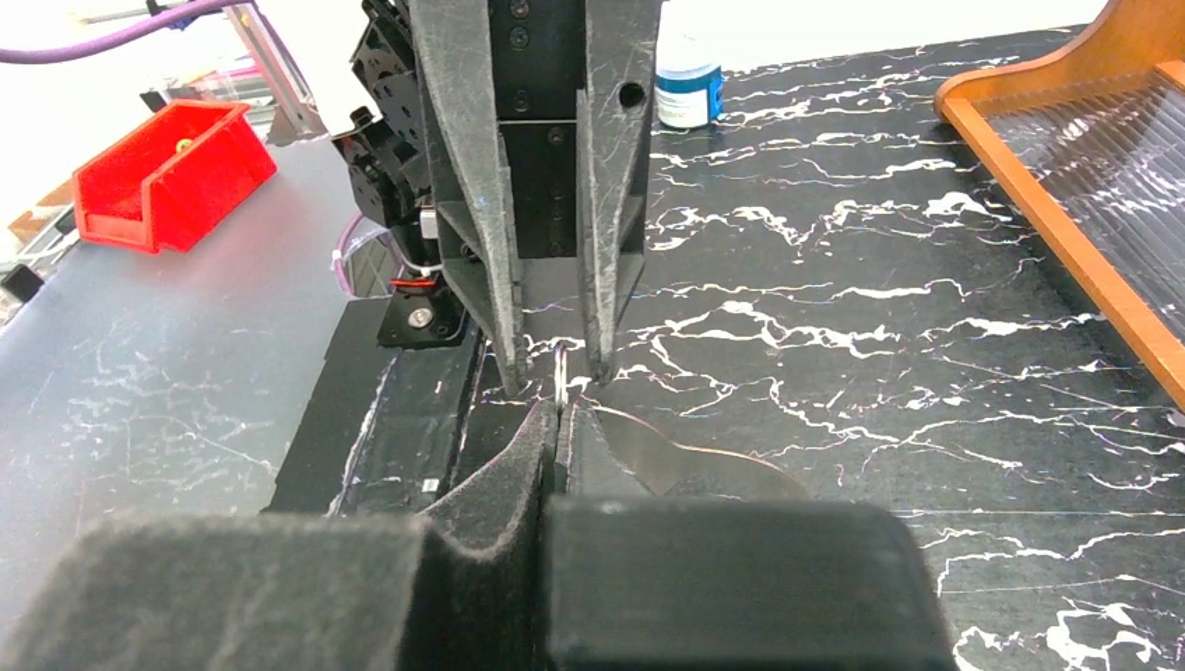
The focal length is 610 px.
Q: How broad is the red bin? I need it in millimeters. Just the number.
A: 196
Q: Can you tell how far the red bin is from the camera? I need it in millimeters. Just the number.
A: 580
